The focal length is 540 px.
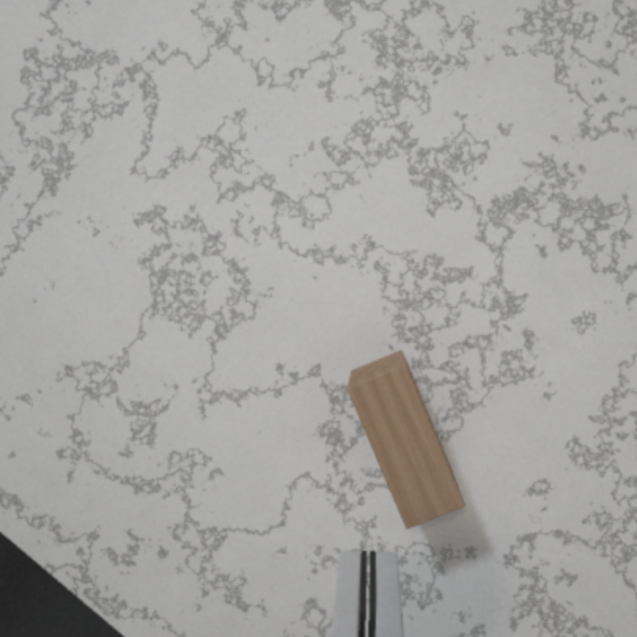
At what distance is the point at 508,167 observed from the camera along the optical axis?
1.023 ft

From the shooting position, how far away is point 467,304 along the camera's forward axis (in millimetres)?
322

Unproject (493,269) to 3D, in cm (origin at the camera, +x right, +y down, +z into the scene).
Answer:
(10.6, -3.0, 31.8)

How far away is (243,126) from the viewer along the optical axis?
32.8cm

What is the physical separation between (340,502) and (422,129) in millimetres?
233

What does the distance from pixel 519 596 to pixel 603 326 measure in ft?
0.571

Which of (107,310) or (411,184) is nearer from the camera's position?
(411,184)

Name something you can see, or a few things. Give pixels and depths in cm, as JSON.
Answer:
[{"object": "block", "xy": [405, 439], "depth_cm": 28.1}]

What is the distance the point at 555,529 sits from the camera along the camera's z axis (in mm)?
328

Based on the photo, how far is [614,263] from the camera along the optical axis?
0.310 meters

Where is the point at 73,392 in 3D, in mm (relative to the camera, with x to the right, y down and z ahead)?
(-152, 45, 354)

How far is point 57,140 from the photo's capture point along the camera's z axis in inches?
13.43

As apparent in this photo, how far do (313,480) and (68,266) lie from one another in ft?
0.661

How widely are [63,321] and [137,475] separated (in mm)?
106

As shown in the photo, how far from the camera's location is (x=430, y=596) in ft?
1.118

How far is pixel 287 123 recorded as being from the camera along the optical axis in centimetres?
32.4
